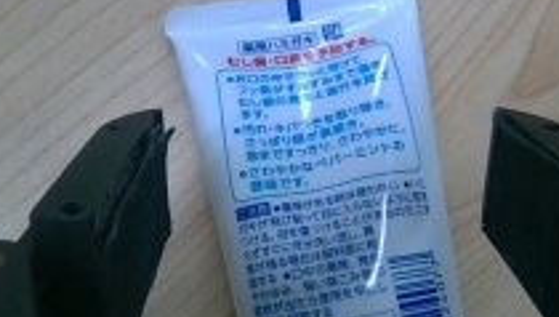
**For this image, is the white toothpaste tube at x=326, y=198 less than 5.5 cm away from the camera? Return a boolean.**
false

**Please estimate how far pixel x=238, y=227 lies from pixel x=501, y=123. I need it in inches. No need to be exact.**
It comes to 2 in.

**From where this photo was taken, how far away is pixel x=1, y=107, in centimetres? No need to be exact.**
Somewhere near 14 cm.

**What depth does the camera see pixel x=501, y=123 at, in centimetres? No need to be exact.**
9 cm from the camera.

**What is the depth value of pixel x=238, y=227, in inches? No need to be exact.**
Around 5 in.

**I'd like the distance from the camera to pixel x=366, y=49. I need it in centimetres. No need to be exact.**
About 13 cm.

